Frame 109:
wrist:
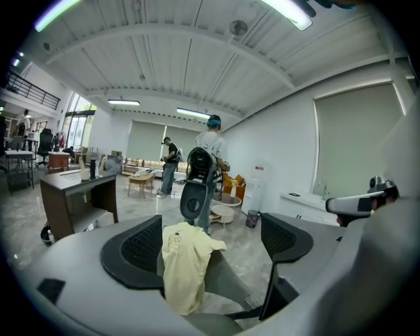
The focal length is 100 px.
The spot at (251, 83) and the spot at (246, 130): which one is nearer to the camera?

The spot at (251, 83)

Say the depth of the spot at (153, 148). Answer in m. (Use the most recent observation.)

Approx. 3.75 metres

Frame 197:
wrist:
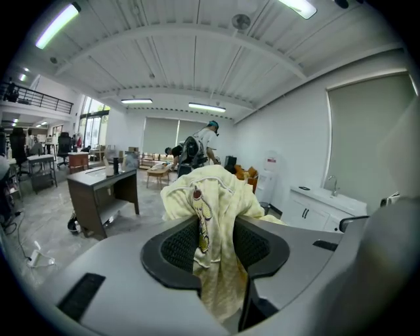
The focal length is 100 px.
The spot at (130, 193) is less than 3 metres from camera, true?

Yes

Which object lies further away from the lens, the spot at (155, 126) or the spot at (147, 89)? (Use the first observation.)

The spot at (155, 126)

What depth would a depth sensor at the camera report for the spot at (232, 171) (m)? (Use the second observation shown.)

Approx. 3.64 metres

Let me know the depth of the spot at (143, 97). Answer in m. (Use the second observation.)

Approx. 2.63 metres

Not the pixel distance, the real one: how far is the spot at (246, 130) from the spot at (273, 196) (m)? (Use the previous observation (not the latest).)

Approx. 2.13 metres

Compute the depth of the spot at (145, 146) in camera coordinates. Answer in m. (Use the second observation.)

Approx. 3.60 metres

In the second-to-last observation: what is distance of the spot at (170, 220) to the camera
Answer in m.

Approx. 1.47 metres

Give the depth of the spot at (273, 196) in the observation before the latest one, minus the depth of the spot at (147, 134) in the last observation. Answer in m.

-1.72 metres

